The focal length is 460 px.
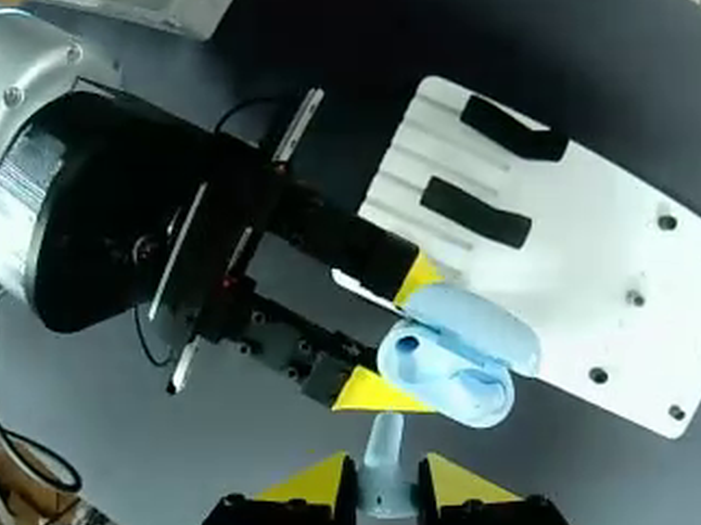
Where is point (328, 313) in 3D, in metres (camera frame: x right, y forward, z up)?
(-0.015, 0.320, -0.035)

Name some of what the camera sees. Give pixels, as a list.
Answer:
- pale earbud (380,443)

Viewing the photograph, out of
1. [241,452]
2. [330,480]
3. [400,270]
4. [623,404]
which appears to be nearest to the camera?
[330,480]

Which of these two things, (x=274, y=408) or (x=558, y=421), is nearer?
(x=558, y=421)

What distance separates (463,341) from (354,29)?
0.263m

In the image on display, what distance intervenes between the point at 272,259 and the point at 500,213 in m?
0.159

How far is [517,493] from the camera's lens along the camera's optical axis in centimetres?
29.9

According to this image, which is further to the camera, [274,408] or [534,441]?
[274,408]

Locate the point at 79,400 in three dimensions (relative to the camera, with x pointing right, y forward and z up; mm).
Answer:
(-260, 367, -123)

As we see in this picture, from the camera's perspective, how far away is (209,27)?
0.322 meters

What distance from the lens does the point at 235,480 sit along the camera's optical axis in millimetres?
339

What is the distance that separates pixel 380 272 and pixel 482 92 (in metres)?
0.205

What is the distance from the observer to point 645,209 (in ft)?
0.894

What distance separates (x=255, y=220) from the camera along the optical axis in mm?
156

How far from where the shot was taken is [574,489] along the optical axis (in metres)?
0.292

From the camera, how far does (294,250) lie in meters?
0.323

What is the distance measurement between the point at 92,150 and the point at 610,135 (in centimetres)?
31.4

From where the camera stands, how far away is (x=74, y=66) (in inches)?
6.02
